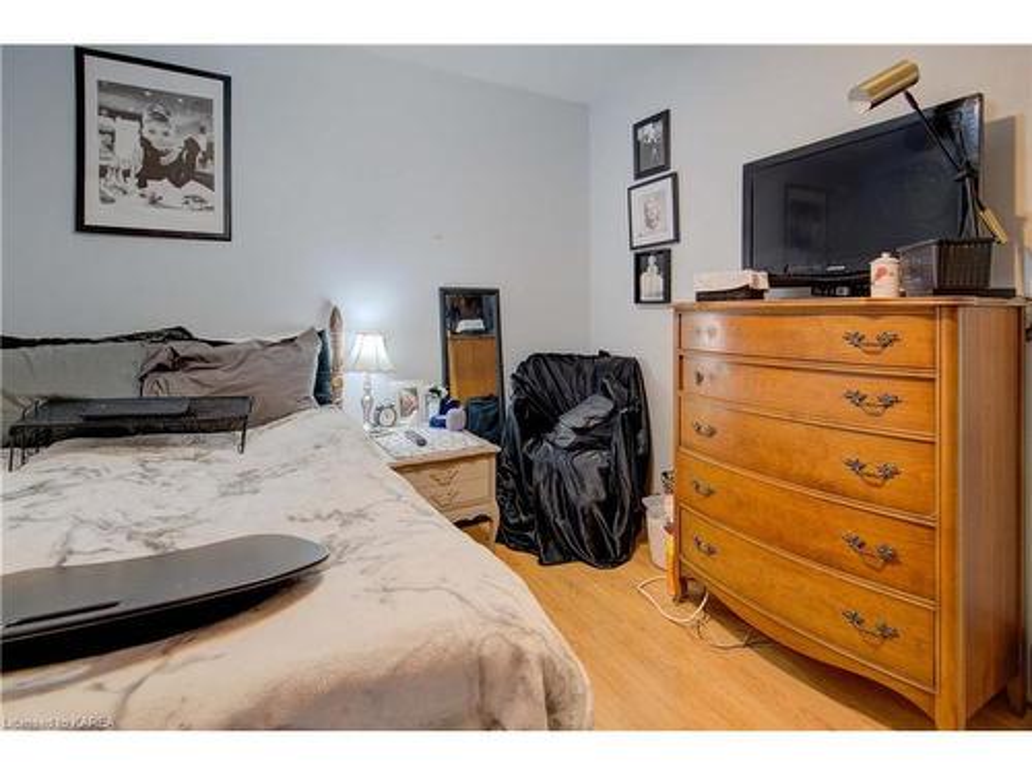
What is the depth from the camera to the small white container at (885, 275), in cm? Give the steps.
Edge pixels: (885, 251), (885, 298)
True span across the line of sight ≈ 12.7 cm
Span in pixels = 298 - 251 = 47 px
Focal length ≈ 530 px
Distance = focal length · true span / span in pixels = 530 · 12.7 / 47 = 143.2 cm
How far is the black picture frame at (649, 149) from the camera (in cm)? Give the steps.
Edge pixels: (650, 115), (650, 176)
True span across the line of sight ≈ 31.5 cm
Span in pixels = 176 - 115 = 61 px
Distance = focal length · true span / span in pixels = 530 · 31.5 / 61 = 273.7 cm
